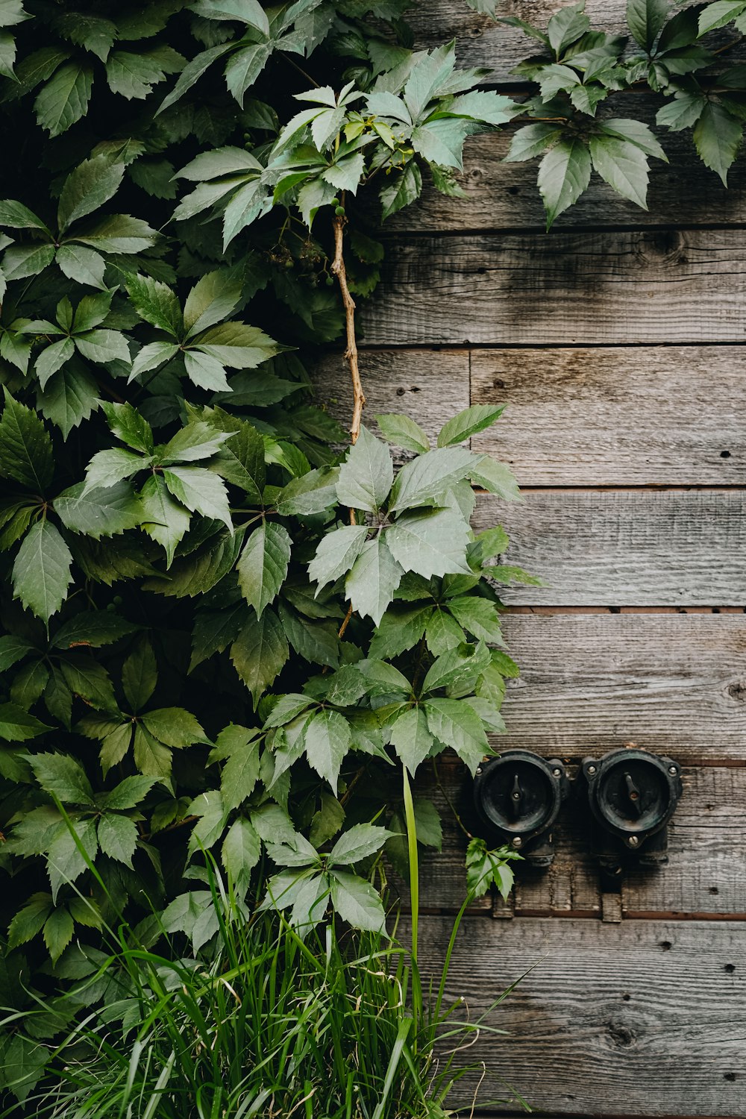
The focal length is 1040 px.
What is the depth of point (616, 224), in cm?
111.3
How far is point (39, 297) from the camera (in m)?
1.02
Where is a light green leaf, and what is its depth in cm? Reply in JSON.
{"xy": [42, 571], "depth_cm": 96.4}
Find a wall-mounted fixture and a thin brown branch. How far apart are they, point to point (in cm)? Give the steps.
Wall-mounted fixture: at (520, 801), depth ≈ 110.1 cm
Thin brown branch: at (349, 327), depth ≈ 107.9 cm
Difference across the image ≈ 52.8 cm
Depth difference = 110.1 - 107.9 = 2.2 cm
Straight-line distance = √(difference across the image² + depth difference²) = √(52.8² + 2.2²) = 52.8 cm
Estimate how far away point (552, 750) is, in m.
1.14
